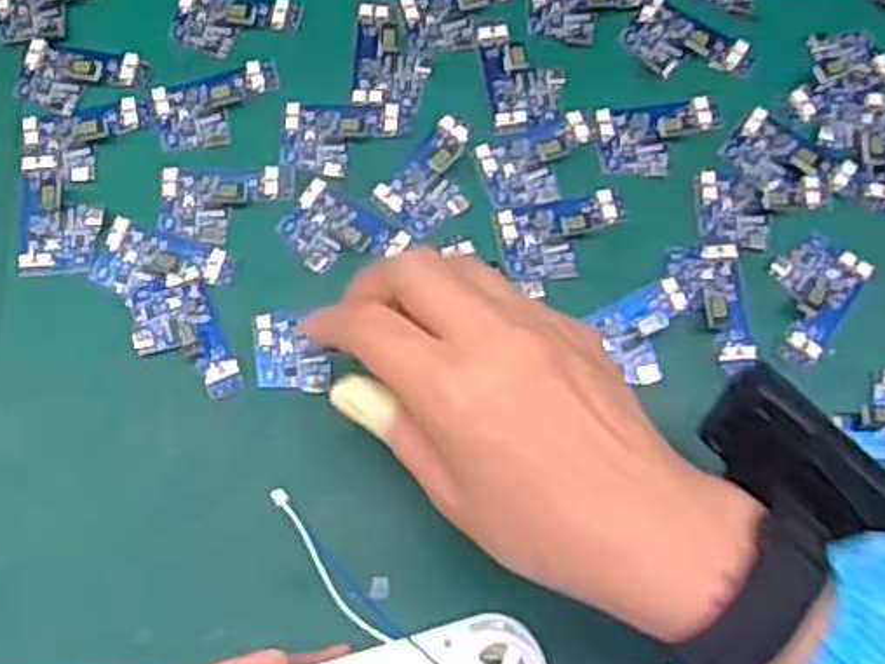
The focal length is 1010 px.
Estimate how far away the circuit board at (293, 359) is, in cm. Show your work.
Edge pixels: (291, 313), (291, 391)
Real size: about 3.3 cm
Size in the image = 391 - 313 = 78 px
Distance from the camera = focal length * real size / size in the image = 1010 * 3.3 / 78 = 42.7 cm
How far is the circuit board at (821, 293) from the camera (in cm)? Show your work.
Edge pixels: (850, 250), (786, 361)
Real size: about 5.5 cm
Size in the image = sqrt((850 - 786)^2 + (361 - 250)^2) = 128 px
Distance from the camera = focal length * real size / size in the image = 1010 * 5.5 / 128 = 43.4 cm
